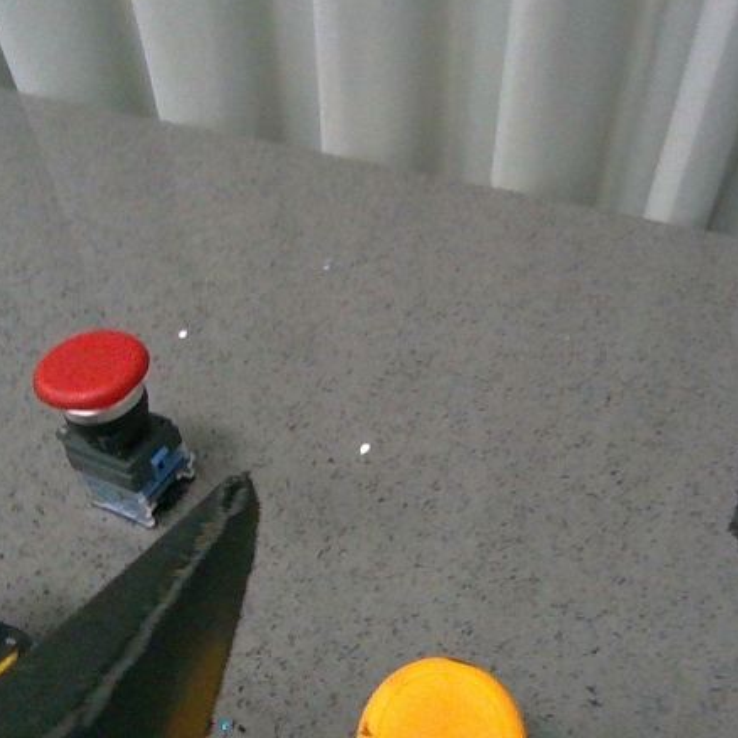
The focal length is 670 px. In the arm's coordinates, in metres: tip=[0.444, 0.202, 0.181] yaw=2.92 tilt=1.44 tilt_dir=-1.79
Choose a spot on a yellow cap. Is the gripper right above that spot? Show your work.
Yellow cap: at (438, 703)
Spot straight below the gripper: (454, 729)
Gap right in the image ≈ -0.003 m
Gap up in the image ≈ 0.005 m
Image right, in the arm's axes = (cos(yaw), sin(yaw)) = (cos(2.92), sin(2.92)) = (-0.976, 0.220)
Image up, in the arm's axes = (-sin(yaw), cos(yaw)) = (-0.220, -0.976)
Move = gap right · image right + gap up · image up = -0.003 · (-0.976, 0.220) + 0.005 · (-0.220, -0.976) = (0.002, -0.006) m
Goal = tip + move = (0.444, 0.202) + (0.002, -0.006) = (0.446, 0.196) m
Length of the move = √(0.002² + (-0.006)²) = 0.006 m
Lined up (within 0.02 m)? 0.006 < 0.02, so yes
